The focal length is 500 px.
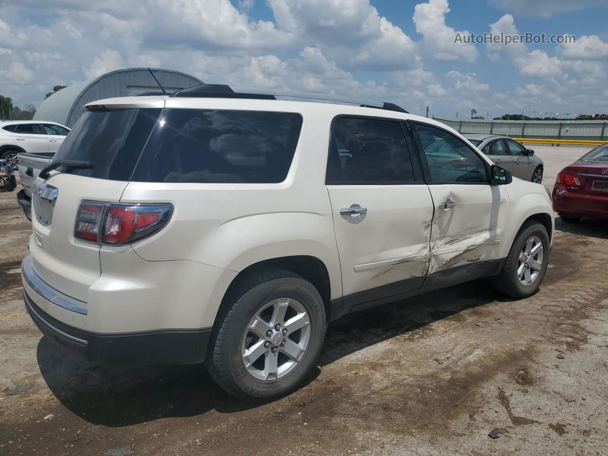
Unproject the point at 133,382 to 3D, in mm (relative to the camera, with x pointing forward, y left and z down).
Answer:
(3367, 1157, 1050)

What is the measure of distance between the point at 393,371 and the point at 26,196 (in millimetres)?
4982

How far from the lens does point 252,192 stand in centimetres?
287

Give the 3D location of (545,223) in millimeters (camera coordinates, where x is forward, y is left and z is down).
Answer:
(5125, -2492, -52)

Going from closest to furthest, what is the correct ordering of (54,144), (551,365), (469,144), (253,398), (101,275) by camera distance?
(101,275) → (253,398) → (551,365) → (469,144) → (54,144)

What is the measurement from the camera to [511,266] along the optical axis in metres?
4.74

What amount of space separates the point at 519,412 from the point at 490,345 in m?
1.00

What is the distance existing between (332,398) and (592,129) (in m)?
53.6

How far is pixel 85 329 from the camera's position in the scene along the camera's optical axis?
260 cm

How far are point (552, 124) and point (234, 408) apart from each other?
5457cm

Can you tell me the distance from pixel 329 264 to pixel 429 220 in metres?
1.03

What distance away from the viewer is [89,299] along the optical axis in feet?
8.41

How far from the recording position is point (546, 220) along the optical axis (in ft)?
16.8

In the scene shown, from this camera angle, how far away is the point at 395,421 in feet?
9.62

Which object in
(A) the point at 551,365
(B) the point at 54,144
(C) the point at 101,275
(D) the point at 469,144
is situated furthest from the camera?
(B) the point at 54,144

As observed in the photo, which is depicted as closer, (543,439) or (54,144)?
(543,439)

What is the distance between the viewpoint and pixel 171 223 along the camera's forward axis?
2.57m

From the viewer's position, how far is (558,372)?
350cm

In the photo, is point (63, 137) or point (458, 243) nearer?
point (458, 243)

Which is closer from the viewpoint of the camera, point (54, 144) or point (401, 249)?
point (401, 249)

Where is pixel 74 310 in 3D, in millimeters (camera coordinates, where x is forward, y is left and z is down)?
(2625, 1214, 436)

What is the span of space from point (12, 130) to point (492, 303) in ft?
51.0

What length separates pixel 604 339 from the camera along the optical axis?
13.3 feet
